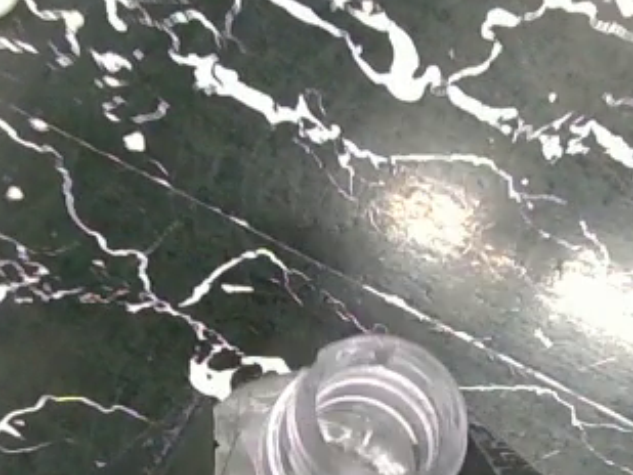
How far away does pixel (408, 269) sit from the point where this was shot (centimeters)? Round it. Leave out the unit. 29
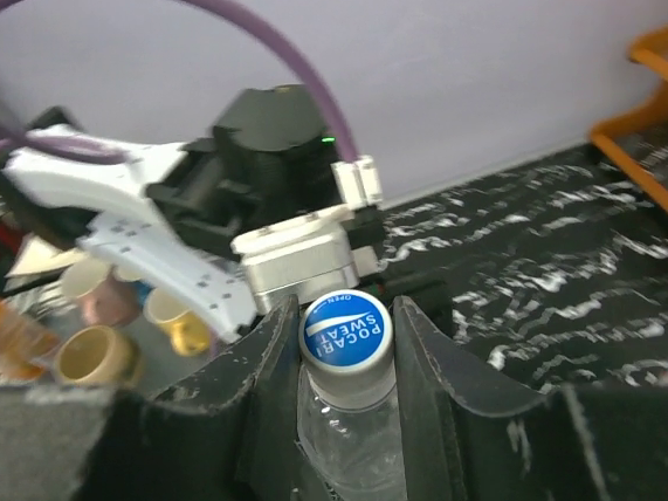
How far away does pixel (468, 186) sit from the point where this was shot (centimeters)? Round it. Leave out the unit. 77
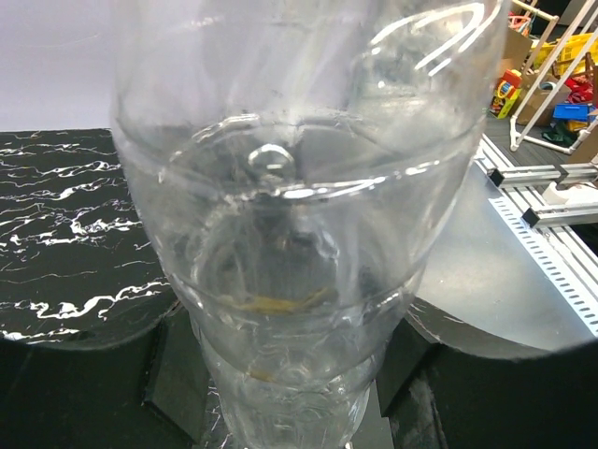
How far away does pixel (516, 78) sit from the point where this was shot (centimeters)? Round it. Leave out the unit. 244
